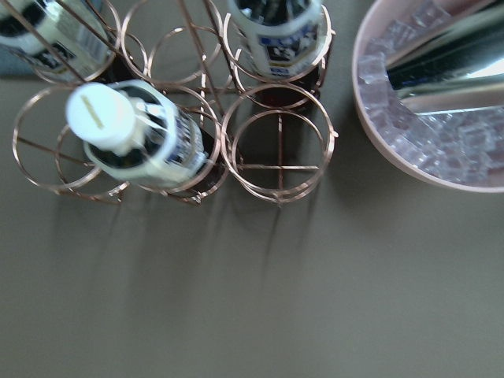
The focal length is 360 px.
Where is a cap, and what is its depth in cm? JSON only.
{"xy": [100, 114], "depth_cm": 19.0}
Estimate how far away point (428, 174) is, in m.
0.294
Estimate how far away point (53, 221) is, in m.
0.411
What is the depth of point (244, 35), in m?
0.251
